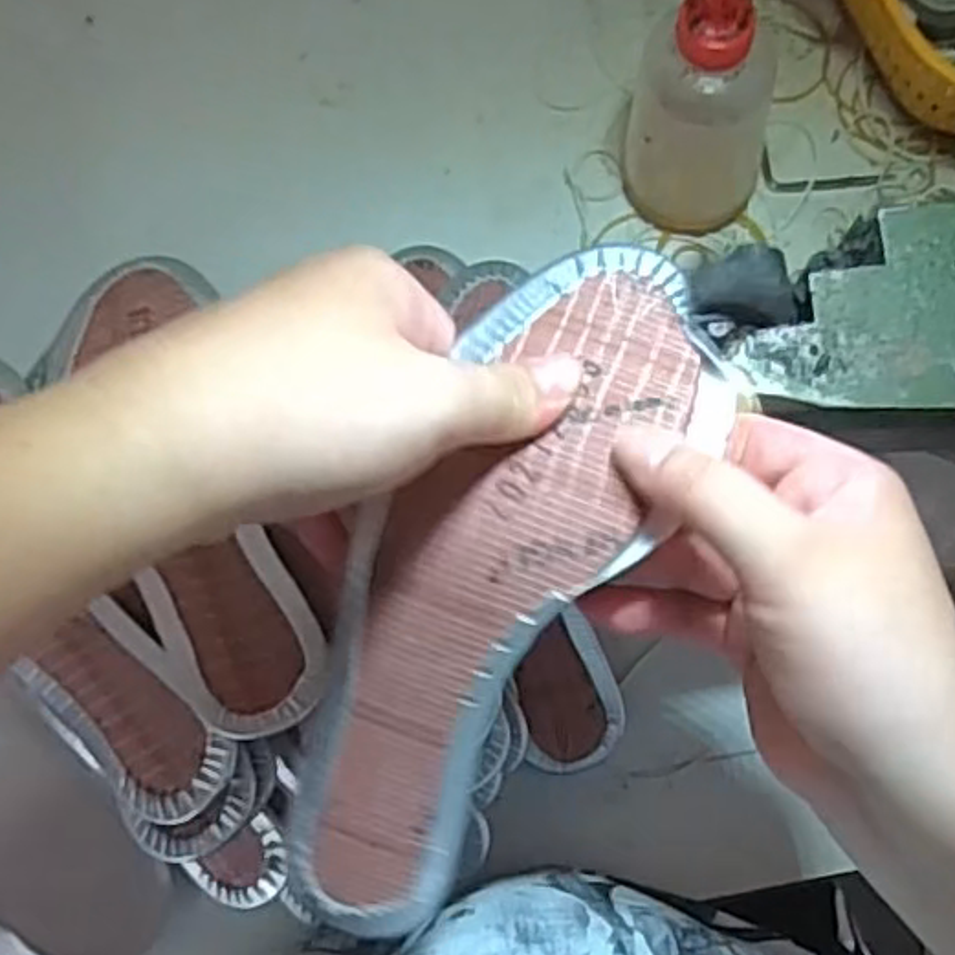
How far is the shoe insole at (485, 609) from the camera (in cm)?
31.0
